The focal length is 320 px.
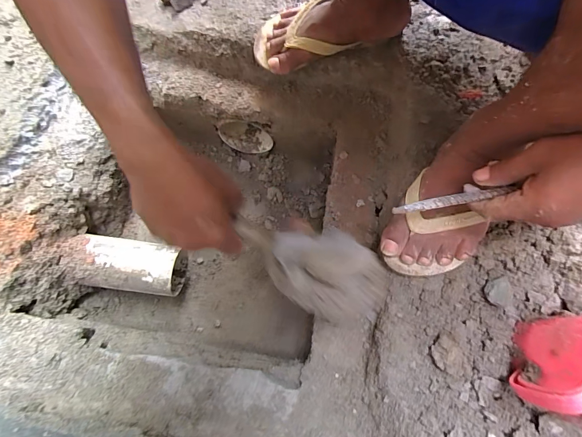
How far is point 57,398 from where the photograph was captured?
403 mm

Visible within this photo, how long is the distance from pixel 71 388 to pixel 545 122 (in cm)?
58.6

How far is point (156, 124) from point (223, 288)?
1.400 feet

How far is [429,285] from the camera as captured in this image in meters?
0.41

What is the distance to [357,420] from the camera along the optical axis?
1.342ft

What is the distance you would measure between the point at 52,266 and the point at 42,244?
0.04 m

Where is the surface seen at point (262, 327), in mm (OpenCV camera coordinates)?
(-56, 209, 622)

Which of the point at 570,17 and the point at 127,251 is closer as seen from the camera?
the point at 570,17

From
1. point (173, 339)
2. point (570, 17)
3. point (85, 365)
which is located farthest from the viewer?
point (173, 339)

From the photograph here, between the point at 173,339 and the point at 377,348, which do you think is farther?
the point at 173,339

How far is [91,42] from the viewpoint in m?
0.26

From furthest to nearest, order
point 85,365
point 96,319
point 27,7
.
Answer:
point 96,319 → point 85,365 → point 27,7

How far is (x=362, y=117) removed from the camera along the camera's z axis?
1.835 ft

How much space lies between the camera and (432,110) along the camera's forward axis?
0.48m

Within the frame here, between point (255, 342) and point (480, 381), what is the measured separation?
37.6cm

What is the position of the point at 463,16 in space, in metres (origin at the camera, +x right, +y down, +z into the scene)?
(0.199, -0.232, 0.375)

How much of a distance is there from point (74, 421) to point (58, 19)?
1.332ft

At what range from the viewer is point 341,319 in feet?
1.50

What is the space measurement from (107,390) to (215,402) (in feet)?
0.46

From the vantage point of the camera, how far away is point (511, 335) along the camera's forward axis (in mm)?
379

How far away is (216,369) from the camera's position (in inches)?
17.00

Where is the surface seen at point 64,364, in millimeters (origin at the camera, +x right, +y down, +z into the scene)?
(-296, 191, 424)

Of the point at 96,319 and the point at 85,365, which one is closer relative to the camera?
the point at 85,365
